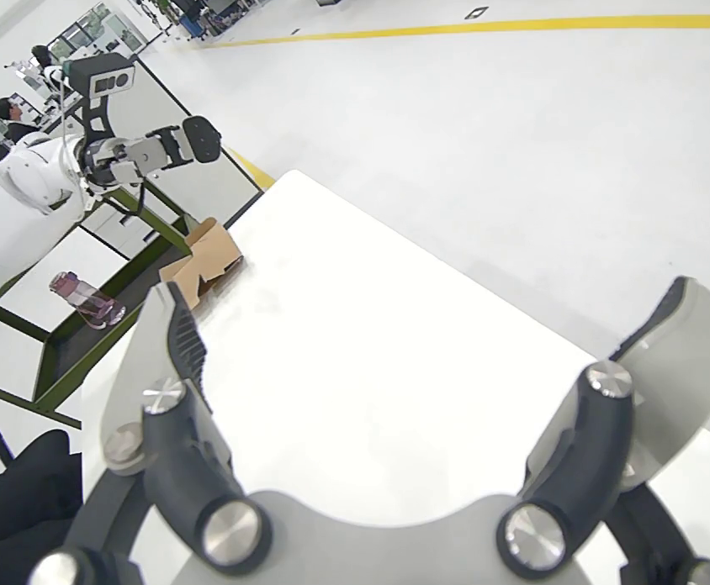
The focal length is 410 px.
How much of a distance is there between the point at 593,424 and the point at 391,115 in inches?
81.45

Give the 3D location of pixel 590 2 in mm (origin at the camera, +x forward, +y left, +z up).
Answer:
(1580, -1089, 1358)

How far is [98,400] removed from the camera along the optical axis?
2.448 feet

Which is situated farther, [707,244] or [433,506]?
[707,244]

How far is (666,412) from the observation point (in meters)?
0.067

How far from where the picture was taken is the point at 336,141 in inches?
81.36

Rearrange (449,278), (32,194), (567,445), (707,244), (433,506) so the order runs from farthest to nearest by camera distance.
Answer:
(707,244) > (32,194) > (449,278) > (433,506) > (567,445)

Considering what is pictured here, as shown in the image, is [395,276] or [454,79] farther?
[454,79]

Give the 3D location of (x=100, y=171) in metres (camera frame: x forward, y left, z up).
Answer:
(0.487, 0.301, 0.145)

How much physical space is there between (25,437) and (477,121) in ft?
8.724

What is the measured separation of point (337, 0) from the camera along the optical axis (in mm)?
3232

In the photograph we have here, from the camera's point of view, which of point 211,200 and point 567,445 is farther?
point 211,200

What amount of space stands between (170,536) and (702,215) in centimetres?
127.5

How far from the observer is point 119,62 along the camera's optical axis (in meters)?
0.465

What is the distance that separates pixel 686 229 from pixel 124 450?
122.8 cm

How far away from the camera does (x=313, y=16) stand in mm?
3439

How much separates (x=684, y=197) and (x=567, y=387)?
3.286ft

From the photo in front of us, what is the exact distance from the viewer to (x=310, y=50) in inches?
121.04

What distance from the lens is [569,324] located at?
972mm

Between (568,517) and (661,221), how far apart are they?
1210 millimetres

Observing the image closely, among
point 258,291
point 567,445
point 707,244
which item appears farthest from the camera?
point 707,244

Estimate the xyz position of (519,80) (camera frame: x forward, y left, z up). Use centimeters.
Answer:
(156.5, -70.2, 92.2)

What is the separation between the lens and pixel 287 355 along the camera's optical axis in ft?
1.795
